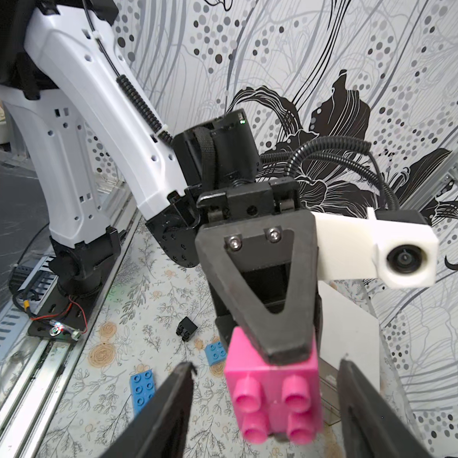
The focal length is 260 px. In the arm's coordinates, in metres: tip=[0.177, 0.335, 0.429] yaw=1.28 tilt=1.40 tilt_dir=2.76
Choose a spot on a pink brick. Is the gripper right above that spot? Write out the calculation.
Pink brick: at (276, 396)
Where the gripper would land: (267, 375)
Gap right in the image ≈ 0.000 m
Gap up in the image ≈ -0.008 m
Image right, in the arm's axes = (cos(yaw), sin(yaw)) = (cos(1.28), sin(1.28)) = (0.287, 0.958)
Image up, in the arm's axes = (-sin(yaw), cos(yaw)) = (-0.958, 0.287)
Move = gap right × image right + gap up × image up = 0.000 × (0.287, 0.958) + (-0.008) × (-0.958, 0.287) = (0.008, -0.002) m
New position = tip + move = (0.177, 0.335) + (0.008, -0.002) = (0.185, 0.333) m
Length of the move = √(0.008² + (-0.002)²) = 0.008 m
Lined up (within 0.02 m)? 0.008 < 0.02, so yes
